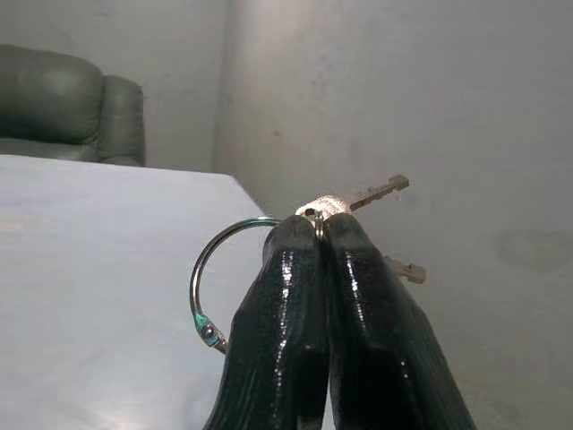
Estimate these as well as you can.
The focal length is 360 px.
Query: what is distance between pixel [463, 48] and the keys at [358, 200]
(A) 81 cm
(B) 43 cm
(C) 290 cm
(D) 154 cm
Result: B
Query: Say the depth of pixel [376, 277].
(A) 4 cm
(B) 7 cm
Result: B
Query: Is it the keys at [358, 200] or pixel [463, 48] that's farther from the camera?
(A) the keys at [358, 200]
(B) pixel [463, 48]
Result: B
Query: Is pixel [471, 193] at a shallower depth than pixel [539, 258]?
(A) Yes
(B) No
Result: B
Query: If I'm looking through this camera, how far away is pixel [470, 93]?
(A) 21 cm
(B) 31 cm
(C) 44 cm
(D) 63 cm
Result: C
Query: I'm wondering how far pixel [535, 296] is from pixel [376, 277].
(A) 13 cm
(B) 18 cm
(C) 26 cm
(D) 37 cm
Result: D
